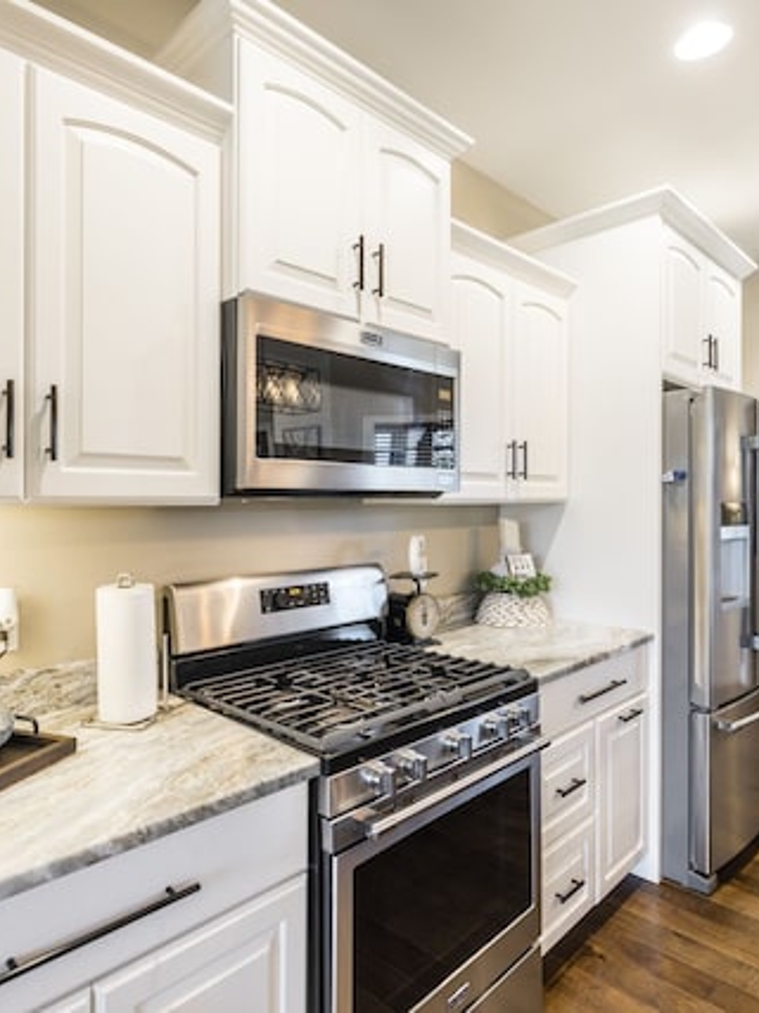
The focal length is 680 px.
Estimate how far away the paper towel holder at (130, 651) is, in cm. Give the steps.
Endpoints: (129, 575), (126, 729)
Real size ≈ 32.9 cm
Apparent size = √((129 − 126)² + (729 − 575)²) = 154 px
Depth = focal length × real size ÷ apparent size = 680 × 32.9 ÷ 154 = 145.3 cm
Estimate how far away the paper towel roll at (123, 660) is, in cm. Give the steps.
Endpoints: (125, 576), (128, 726)
Real size ≈ 31.0 cm
Apparent size = √((128 − 125)² + (726 − 576)²) = 150 px
Depth = focal length × real size ÷ apparent size = 680 × 31.0 ÷ 150 = 140.5 cm
